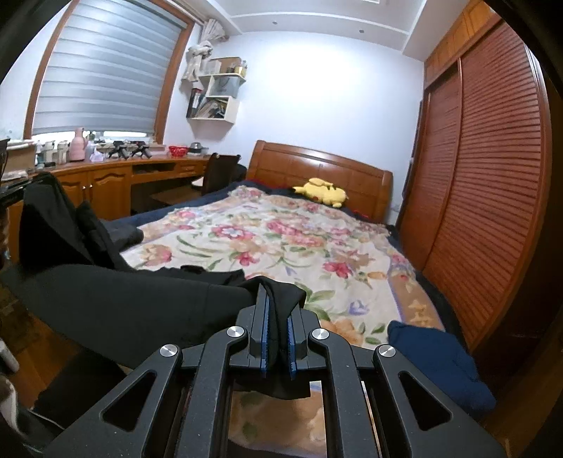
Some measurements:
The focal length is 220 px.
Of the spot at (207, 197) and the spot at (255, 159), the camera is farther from the spot at (255, 159).
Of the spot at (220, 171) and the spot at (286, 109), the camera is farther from the spot at (286, 109).
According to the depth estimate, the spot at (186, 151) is 2.04 m from the camera.
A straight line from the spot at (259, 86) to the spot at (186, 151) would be 1.10 m long.
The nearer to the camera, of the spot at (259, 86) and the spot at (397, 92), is the spot at (397, 92).
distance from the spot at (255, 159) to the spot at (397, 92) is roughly 1.74 m
